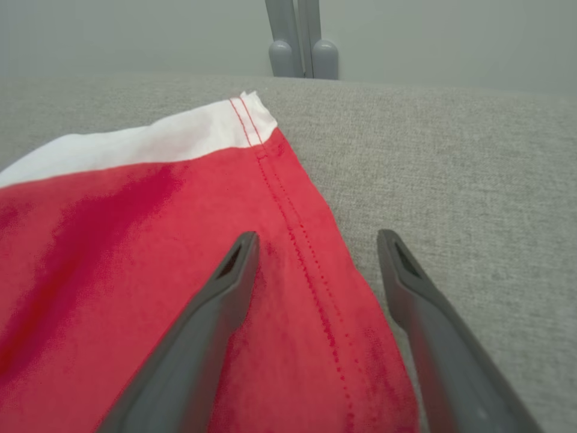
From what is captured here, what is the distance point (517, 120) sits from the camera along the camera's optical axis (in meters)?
0.172

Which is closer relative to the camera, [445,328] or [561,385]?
[445,328]

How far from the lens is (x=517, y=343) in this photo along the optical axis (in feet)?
0.336

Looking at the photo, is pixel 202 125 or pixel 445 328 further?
pixel 202 125

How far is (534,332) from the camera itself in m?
0.104

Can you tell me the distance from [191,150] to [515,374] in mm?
179

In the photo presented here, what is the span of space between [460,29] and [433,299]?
0.390 metres

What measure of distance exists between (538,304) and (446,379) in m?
0.082

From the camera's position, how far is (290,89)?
0.211 meters

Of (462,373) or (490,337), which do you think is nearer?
(462,373)

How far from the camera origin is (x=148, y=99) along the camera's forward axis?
0.737 feet

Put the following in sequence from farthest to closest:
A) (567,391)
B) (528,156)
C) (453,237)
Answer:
(528,156) > (453,237) > (567,391)

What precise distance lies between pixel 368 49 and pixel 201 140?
322 millimetres

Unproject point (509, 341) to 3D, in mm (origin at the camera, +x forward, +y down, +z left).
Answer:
(103, 46, -81)

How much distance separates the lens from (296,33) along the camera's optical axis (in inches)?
15.01

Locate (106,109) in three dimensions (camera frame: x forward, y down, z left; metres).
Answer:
(0.226, -0.080, 0.136)

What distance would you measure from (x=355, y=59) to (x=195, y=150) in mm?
330

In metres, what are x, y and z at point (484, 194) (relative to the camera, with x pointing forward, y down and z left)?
(0.142, -0.011, -0.098)

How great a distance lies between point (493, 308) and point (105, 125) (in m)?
0.253

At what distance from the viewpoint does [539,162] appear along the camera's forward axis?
0.151m

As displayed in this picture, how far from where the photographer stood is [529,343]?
10.2cm

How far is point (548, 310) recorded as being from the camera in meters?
0.107

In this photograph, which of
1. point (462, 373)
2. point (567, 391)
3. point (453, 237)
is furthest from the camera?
point (453, 237)
